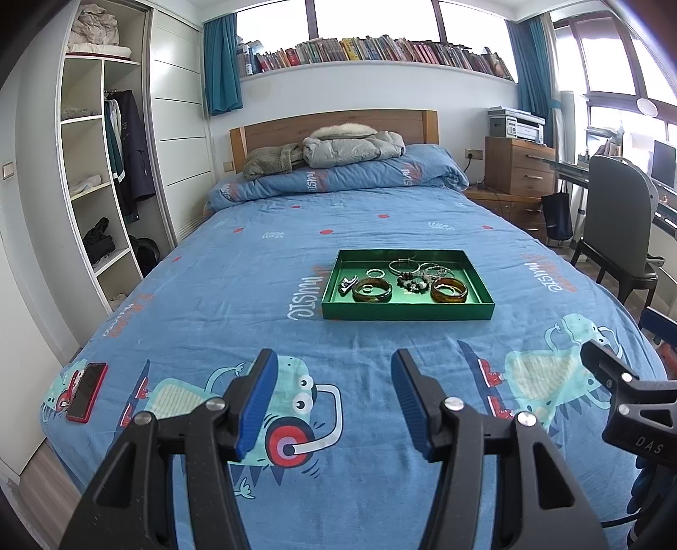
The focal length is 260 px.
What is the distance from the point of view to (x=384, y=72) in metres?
1.443

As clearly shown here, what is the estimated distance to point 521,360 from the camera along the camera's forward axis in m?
0.312

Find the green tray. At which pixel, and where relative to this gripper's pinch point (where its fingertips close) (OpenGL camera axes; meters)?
[405,310], offset (0.115, -0.007, -0.284)

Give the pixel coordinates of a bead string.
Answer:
(410, 284)

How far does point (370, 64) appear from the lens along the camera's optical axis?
1.416 metres

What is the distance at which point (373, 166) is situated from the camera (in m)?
1.372

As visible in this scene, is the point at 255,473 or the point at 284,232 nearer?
the point at 255,473

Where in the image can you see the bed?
[237,296]

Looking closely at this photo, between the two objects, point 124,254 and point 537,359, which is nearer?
point 537,359

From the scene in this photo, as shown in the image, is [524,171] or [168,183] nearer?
[168,183]

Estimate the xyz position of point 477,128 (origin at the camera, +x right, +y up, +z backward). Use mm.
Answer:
(1160, 1278, -1611)

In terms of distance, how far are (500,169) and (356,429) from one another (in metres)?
2.075

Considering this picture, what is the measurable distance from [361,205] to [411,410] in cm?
109.7

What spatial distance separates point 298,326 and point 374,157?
1.257 m

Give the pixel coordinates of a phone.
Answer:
(86,391)

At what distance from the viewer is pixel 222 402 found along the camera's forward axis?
7.7 cm

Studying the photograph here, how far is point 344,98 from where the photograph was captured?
1567 millimetres

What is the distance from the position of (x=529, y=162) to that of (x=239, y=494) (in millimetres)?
2236

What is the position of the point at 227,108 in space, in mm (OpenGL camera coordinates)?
(-814, 1330, -1497)

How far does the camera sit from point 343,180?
137.4 centimetres

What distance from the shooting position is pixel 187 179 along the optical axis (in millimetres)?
1486
